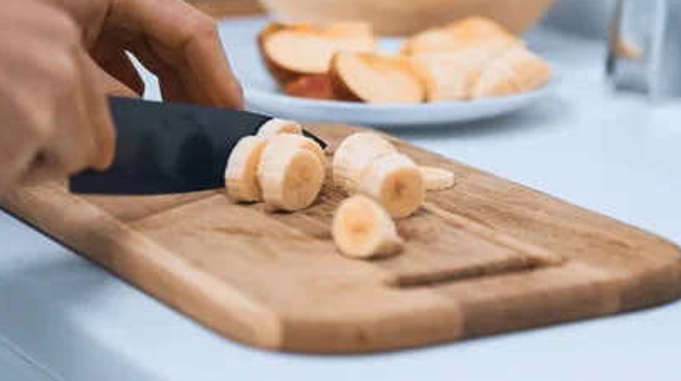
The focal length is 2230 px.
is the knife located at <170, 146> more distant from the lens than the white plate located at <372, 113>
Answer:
Nope.
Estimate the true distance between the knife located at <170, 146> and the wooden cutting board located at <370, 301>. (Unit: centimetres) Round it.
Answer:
About 21 cm.
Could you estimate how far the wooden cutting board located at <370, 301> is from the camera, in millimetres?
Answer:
About 1163 mm.
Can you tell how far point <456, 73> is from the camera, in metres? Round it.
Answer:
About 1.57 m.
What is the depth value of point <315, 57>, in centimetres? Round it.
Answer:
About 161 cm.
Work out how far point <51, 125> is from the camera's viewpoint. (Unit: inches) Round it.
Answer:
About 45 in.
